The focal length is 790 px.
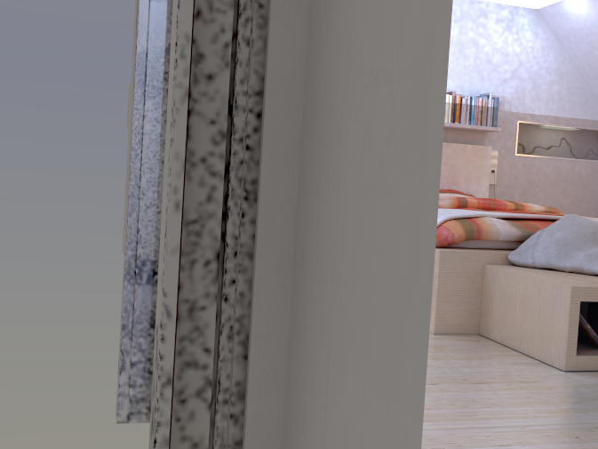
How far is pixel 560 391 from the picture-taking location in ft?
8.06

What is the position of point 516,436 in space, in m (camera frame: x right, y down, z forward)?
(0.55, 0.54, 1.98)

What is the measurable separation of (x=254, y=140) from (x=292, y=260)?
0.56ft

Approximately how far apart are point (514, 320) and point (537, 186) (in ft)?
13.0

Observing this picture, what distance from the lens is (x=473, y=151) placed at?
6.48 metres

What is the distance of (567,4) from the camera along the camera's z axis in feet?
20.6

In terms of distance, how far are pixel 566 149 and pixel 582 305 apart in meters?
4.13

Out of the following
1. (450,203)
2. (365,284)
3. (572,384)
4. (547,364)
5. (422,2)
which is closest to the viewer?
(422,2)

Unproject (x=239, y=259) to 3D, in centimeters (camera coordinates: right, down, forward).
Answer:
(-8, 5, 108)

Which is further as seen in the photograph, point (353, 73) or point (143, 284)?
point (143, 284)

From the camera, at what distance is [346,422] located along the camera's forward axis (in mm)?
825

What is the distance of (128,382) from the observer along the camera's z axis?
1955mm

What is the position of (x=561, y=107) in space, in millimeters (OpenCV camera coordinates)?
(2299, -1030, 6781)

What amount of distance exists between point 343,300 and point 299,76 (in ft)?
1.15

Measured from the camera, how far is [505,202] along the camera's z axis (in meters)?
5.52

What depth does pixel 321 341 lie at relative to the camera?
0.93 m

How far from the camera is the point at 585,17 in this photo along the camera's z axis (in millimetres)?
6204

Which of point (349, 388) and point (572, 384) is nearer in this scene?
point (349, 388)

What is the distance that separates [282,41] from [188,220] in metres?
0.27

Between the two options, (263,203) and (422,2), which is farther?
(263,203)

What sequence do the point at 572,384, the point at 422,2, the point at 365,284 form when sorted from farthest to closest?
the point at 572,384
the point at 365,284
the point at 422,2

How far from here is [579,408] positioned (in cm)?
227

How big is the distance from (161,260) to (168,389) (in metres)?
0.16
